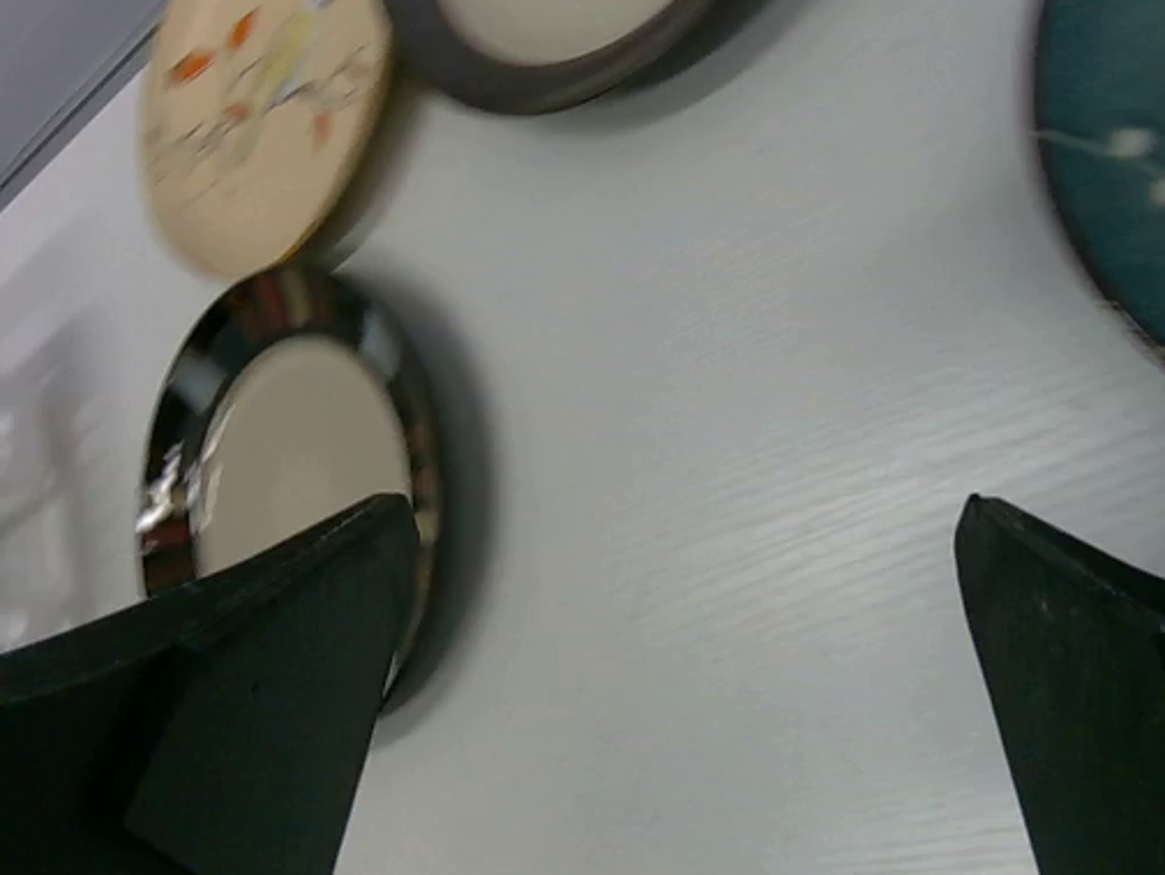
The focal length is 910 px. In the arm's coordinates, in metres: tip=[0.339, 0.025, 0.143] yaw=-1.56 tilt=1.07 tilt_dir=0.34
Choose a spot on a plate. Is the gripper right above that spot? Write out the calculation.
Plate: at (264, 81)
Spot straight below the gripper: (935, 508)
Gap right in the picture ≈ -0.328 m
Gap up in the picture ≈ 0.215 m
Picture right, in the arm's axes = (cos(yaw), sin(yaw)) = (cos(-1.56), sin(-1.56)) = (0.011, -1.000)
Picture up, in the arm's axes = (-sin(yaw), cos(yaw)) = (1.000, 0.011)
Move = gap right × picture right + gap up × picture up = -0.328 × (0.011, -1.000) + 0.215 × (1.000, 0.011) = (0.211, 0.330) m
New position = tip + move = (0.339, 0.025) + (0.211, 0.330) = (0.550, 0.355) m
Length of the move = √(0.211² + 0.330²) = 0.392 m
Lined up (within 0.02 m)? 0.392 ≥ 0.02, so no
